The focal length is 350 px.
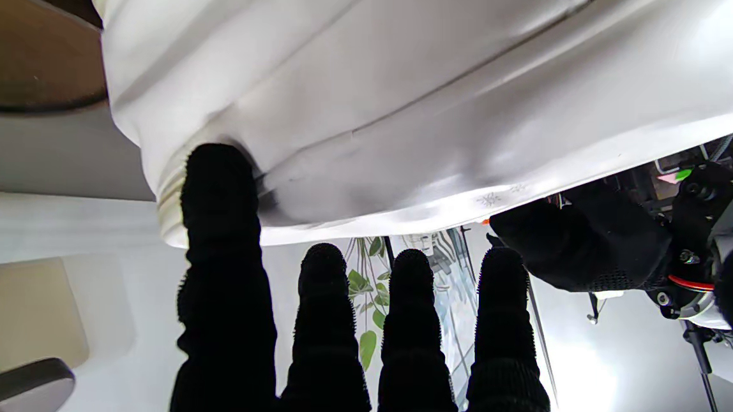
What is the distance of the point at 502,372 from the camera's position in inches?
3.66

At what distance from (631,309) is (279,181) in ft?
12.774

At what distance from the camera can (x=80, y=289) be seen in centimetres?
38.6

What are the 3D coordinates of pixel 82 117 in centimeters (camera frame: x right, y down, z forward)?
(-19.0, -6.0, 23.9)

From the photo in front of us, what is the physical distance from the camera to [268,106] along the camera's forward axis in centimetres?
9.2

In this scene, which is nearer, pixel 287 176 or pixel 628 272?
pixel 287 176

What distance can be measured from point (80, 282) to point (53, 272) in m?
0.027

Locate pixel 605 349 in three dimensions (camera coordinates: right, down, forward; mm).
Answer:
(2220, 1334, 3139)

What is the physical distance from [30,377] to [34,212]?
0.281 metres

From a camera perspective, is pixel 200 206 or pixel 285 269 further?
pixel 285 269

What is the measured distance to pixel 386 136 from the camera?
0.085 metres

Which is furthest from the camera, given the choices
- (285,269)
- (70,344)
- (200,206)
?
(285,269)

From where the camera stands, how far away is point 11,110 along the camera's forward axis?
208 millimetres

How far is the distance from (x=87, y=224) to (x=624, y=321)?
12.744 ft

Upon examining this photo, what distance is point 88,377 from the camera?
1.187ft

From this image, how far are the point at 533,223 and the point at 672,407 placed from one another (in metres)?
3.995

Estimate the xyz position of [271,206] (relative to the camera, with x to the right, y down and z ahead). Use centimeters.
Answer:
(-2.8, 0.0, 10.6)

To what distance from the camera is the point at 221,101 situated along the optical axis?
9.7cm

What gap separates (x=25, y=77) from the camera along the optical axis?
0.594 ft

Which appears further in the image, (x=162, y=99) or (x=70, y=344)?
(x=70, y=344)

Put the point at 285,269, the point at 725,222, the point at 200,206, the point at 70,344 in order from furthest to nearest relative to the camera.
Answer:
1. the point at 285,269
2. the point at 70,344
3. the point at 725,222
4. the point at 200,206

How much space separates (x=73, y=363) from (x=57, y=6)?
36.0 cm

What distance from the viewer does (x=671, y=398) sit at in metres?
2.834
